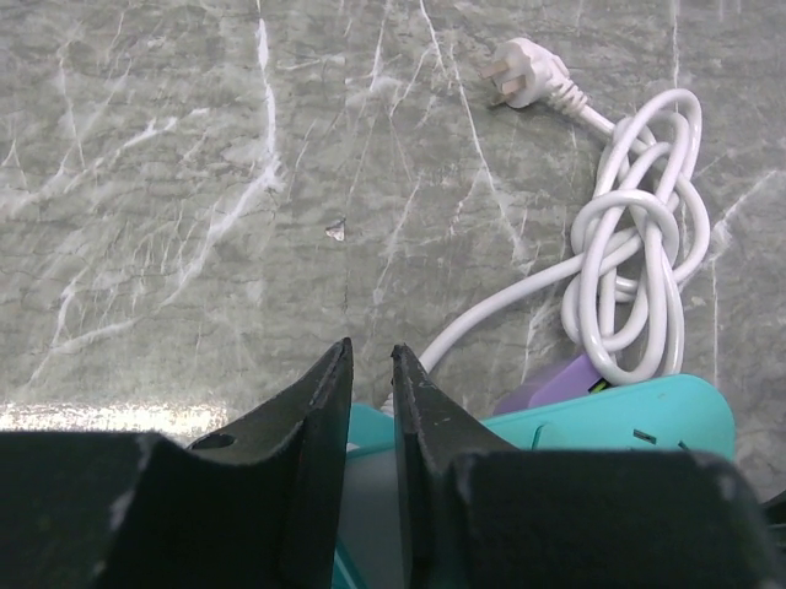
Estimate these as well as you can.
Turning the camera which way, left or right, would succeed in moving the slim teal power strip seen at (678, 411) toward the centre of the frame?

right

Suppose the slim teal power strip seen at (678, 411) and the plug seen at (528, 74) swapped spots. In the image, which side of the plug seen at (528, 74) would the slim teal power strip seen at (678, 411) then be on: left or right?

left

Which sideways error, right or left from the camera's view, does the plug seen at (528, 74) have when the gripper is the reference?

right

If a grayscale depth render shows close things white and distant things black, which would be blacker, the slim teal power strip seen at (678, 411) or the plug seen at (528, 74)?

the plug

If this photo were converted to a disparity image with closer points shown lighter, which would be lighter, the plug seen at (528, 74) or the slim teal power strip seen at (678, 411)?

the slim teal power strip

